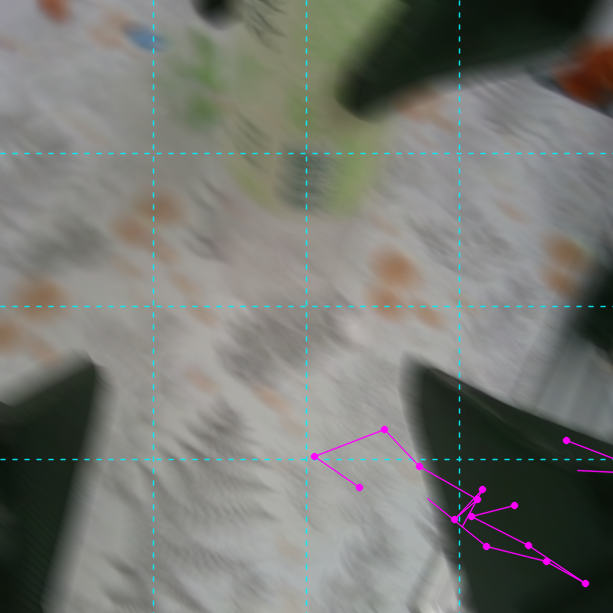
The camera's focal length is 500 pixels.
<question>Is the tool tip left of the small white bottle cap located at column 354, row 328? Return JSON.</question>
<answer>{"answer": true}</answer>
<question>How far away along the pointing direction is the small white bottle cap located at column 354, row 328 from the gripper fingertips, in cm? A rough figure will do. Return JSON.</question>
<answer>{"answer_cm": 19}</answer>
